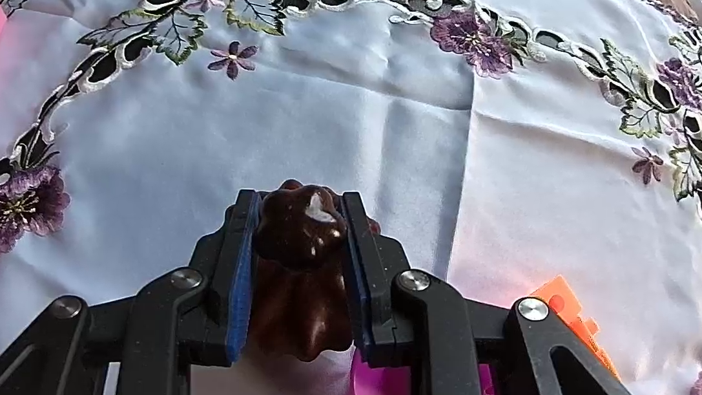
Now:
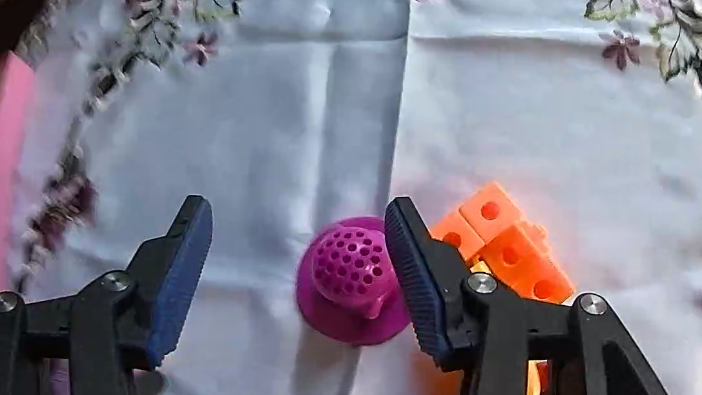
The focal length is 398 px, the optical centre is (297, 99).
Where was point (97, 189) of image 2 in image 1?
[67, 192]
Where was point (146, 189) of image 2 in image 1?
[140, 211]
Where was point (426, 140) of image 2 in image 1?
[483, 222]
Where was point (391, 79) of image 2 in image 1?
[451, 150]
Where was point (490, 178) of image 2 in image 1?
[541, 269]
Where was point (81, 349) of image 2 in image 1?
on the gripper
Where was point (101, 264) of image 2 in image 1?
[61, 292]
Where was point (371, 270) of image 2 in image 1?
hidden
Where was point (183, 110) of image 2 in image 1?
[202, 125]
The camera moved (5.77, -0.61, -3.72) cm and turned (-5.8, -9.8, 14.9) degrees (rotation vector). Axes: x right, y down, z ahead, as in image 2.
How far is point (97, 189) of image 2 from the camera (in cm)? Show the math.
Same point in image 1: (67, 192)
Lens distortion: too large to triangulate
Depth ≈ 21.9 cm
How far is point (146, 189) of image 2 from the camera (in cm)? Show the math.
Same point in image 1: (140, 211)
Lens distortion: too large to triangulate
Depth ≈ 21.1 cm
